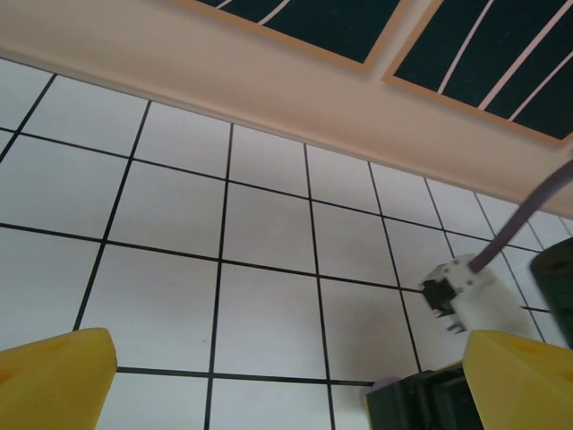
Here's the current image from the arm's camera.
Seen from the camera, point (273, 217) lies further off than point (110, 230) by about 7.7 cm.
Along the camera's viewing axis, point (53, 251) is 27.7 cm out.
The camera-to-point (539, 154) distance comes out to 55.3 cm.
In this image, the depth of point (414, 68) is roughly 43.5 cm.
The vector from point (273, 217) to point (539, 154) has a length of 45.9 cm.
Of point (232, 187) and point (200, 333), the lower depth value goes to point (200, 333).
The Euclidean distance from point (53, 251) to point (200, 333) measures 13.3 cm.
